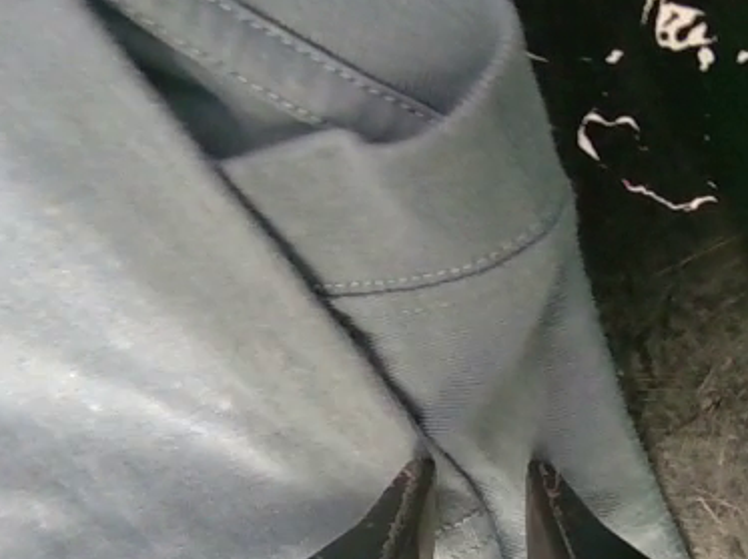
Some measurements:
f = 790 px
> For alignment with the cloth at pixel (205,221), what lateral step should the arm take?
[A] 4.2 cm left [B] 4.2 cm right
[A]
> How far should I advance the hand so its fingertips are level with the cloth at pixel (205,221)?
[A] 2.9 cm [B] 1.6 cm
[B]
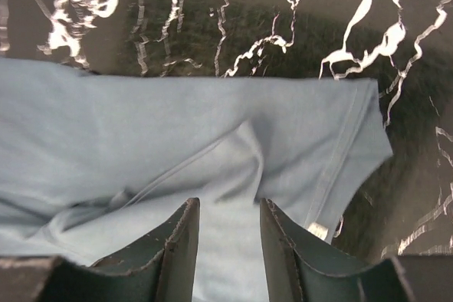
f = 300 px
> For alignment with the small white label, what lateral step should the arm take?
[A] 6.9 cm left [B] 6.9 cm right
[B]
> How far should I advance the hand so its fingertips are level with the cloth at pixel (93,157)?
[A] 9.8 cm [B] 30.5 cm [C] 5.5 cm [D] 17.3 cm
[A]
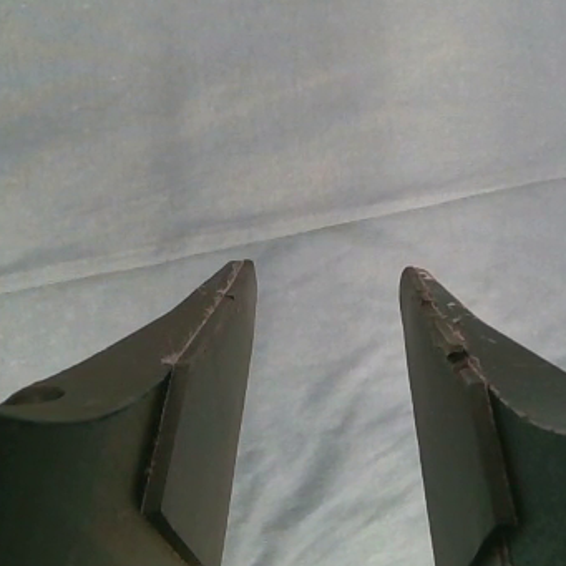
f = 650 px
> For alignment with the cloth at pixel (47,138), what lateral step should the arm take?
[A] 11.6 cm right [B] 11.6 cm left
[B]
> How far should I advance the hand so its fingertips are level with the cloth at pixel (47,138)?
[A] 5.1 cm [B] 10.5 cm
[B]
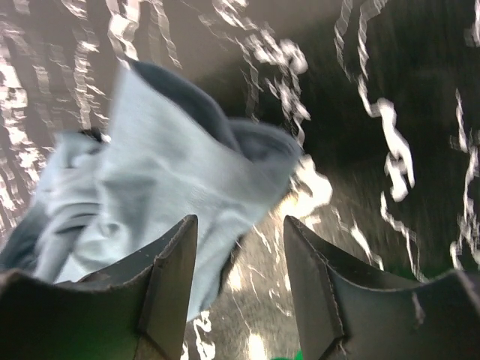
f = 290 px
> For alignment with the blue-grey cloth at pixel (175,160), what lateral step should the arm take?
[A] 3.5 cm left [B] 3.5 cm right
[A]
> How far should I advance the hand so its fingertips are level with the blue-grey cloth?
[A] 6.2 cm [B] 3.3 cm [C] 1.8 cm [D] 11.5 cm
[B]
